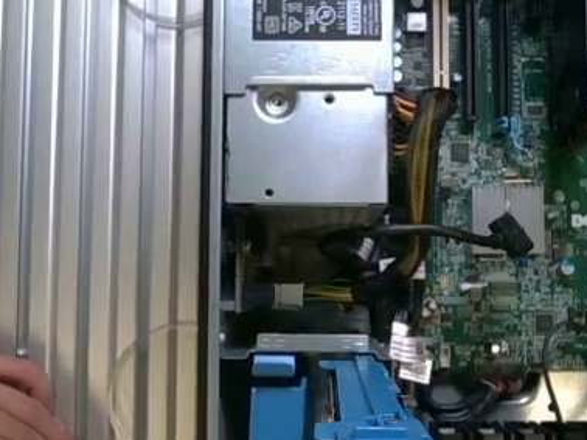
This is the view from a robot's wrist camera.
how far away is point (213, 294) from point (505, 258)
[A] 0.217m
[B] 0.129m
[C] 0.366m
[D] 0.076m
[A]
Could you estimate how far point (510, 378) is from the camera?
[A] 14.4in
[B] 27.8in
[A]
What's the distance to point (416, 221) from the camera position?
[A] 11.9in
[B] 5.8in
[A]
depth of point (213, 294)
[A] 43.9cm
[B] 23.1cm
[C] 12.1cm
[B]
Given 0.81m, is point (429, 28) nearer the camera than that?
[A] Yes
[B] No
[A]
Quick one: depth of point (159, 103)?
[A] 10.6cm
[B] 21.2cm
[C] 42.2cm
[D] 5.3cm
[C]
